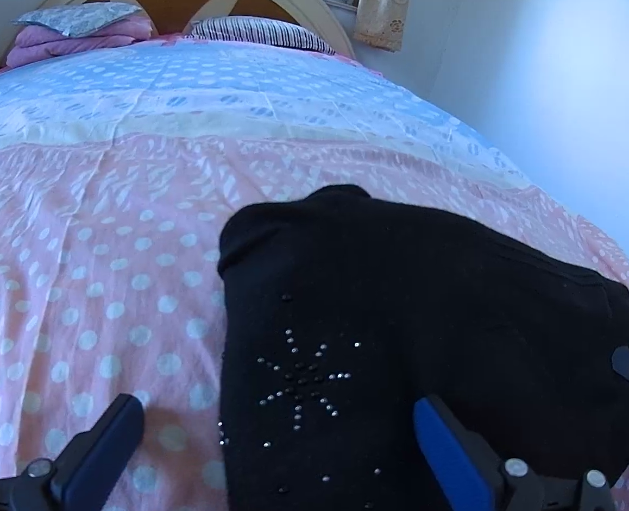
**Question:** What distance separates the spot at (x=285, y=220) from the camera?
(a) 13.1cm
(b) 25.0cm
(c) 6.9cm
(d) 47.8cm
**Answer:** a

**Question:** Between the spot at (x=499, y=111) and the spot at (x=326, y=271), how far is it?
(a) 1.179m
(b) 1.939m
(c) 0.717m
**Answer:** b

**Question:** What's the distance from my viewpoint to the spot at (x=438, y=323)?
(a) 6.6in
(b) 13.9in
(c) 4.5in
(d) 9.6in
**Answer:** c

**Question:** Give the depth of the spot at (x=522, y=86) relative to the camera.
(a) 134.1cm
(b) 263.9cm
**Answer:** a

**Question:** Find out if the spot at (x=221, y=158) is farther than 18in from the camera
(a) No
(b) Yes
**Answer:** a

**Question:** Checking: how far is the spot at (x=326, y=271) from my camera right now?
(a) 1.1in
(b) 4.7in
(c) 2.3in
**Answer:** b

